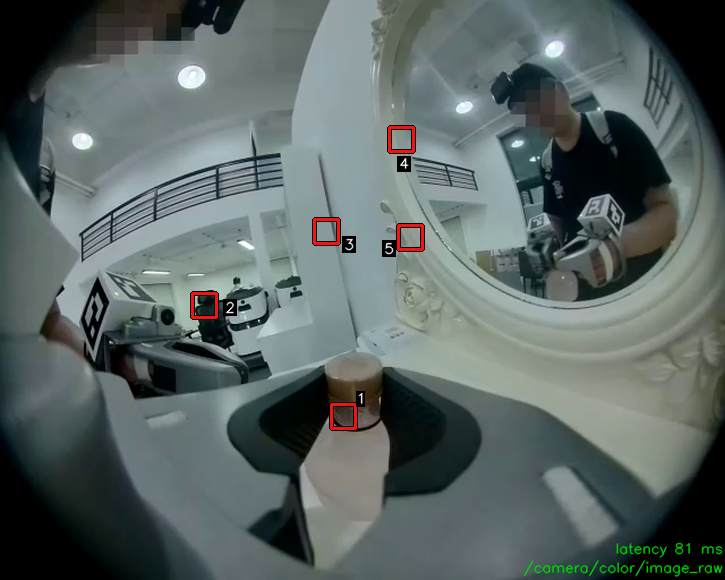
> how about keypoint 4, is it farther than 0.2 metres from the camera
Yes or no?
yes
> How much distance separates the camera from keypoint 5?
The depth is 0.248 metres.
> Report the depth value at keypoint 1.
0.091 metres, roughly.
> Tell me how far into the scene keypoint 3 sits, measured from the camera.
Roughly 1.079 metres.
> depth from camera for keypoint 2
Somewhere near 2.821 metres.
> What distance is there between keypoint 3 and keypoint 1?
approx 1.095 metres
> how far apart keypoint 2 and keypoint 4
~4.272 metres
